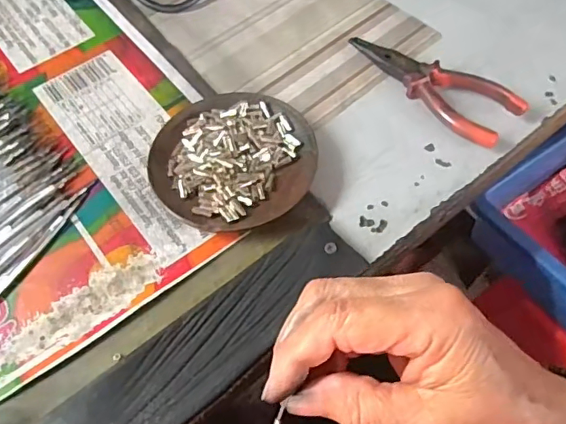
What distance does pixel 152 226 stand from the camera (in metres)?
0.35

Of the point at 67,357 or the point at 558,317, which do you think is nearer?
the point at 67,357

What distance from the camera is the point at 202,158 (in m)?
0.36

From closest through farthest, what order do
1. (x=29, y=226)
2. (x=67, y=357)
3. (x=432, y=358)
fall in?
(x=432, y=358)
(x=67, y=357)
(x=29, y=226)

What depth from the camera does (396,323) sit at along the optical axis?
192 millimetres

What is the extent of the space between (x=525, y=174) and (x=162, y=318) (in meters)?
0.37

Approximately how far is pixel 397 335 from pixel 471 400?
0.118 ft

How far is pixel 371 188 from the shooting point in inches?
14.68

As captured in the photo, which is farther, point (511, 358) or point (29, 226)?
point (29, 226)

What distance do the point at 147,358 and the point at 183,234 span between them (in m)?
0.09

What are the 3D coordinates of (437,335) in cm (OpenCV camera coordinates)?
(5.6, 4.5, 18.9)

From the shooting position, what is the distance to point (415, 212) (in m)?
0.36

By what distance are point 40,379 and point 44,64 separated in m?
0.27

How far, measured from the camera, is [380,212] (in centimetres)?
36.0

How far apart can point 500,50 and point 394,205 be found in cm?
19.7

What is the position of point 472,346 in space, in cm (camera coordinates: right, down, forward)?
(7.0, 4.9, 19.1)

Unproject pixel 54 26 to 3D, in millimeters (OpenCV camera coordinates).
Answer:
(-201, -163, 458)

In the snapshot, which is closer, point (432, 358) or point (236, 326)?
point (432, 358)

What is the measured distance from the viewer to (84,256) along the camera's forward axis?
1.123 ft

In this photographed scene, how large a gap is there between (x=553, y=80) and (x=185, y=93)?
0.985 ft

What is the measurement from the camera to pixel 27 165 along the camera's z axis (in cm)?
36.6

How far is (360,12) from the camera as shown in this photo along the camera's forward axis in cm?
47.0

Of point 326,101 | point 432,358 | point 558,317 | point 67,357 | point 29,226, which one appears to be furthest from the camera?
point 558,317
